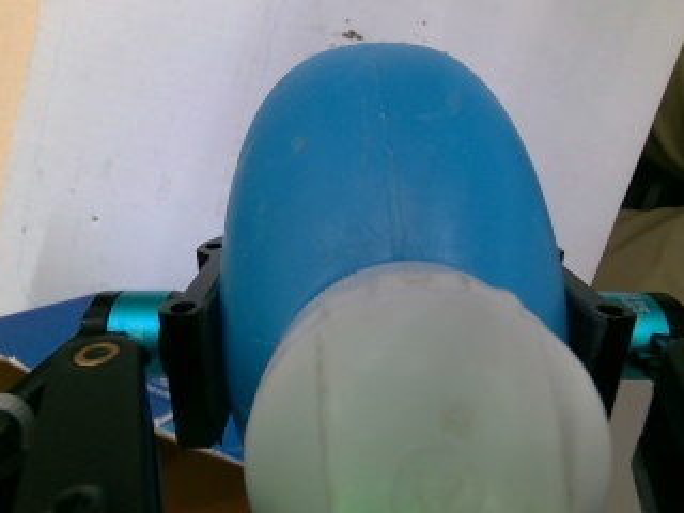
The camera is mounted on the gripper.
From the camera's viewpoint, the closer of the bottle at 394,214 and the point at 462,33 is the bottle at 394,214.
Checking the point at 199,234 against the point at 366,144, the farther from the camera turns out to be the point at 199,234.
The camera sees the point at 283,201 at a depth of 8.5 centimetres.
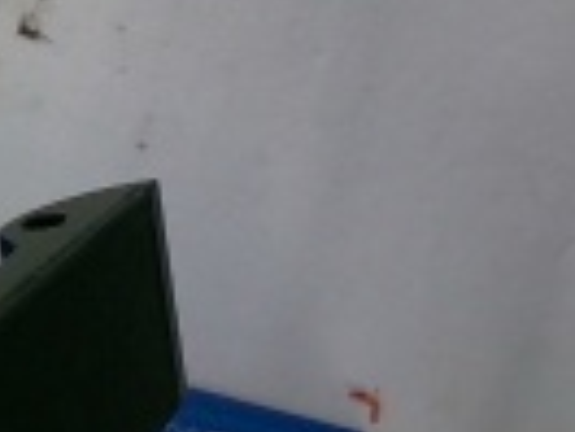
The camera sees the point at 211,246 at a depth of 27.3 centimetres.
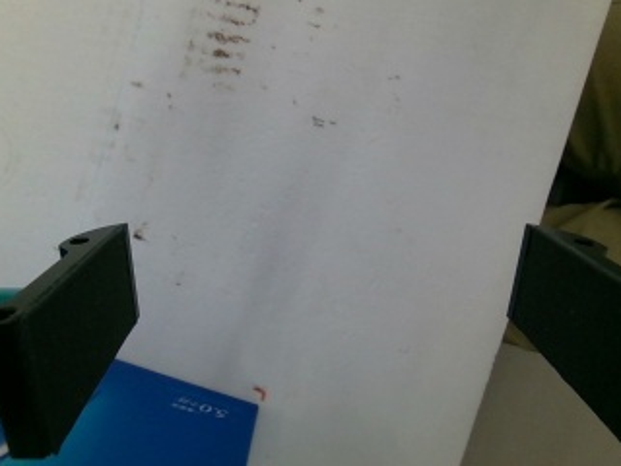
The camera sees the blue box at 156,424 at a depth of 22.6 centimetres.
